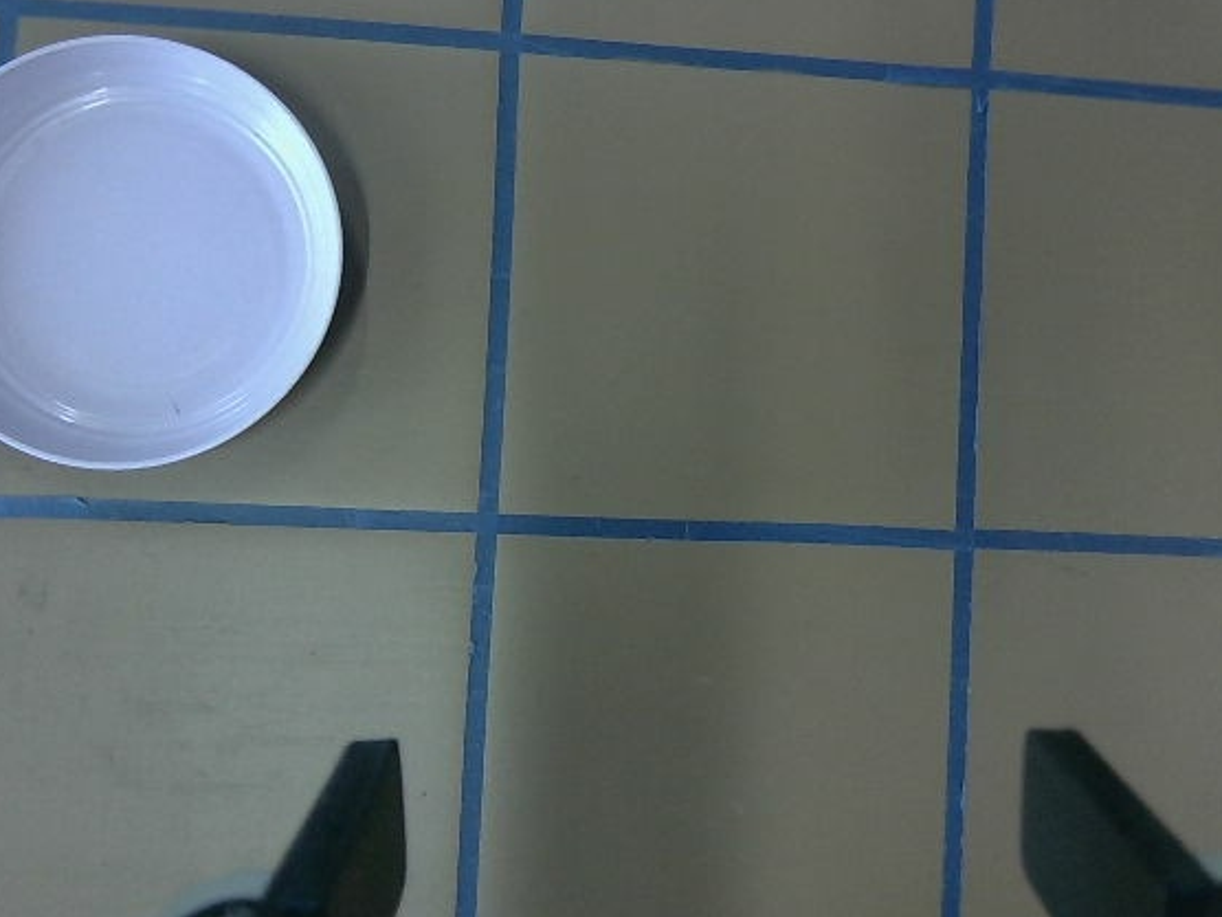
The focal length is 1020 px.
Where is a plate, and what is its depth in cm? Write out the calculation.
Location: (128, 225)
Endpoints: (129, 36), (129, 467)
Apparent span = 467 - 36 = 431 px
True span ≈ 19.7 cm
Depth = focal length · true span / apparent span = 1020 · 19.7 / 431 = 46.6 cm
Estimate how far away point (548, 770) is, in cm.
48.8
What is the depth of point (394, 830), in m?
0.140
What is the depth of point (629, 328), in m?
0.502
